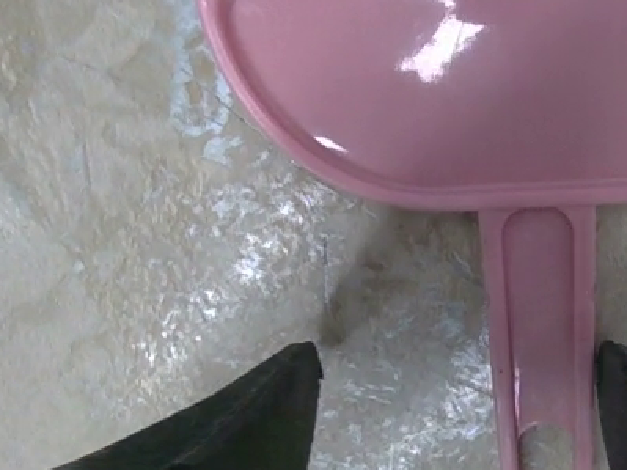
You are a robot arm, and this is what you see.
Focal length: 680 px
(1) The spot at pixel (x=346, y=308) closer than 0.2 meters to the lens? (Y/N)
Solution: Y
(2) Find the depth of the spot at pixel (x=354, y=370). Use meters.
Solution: 0.159 meters
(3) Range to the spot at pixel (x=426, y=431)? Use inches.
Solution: 6.2 inches
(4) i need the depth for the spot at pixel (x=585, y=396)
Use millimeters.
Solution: 140 millimeters
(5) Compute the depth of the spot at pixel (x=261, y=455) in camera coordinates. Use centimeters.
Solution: 10.9 centimeters
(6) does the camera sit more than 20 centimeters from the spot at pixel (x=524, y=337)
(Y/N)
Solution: N
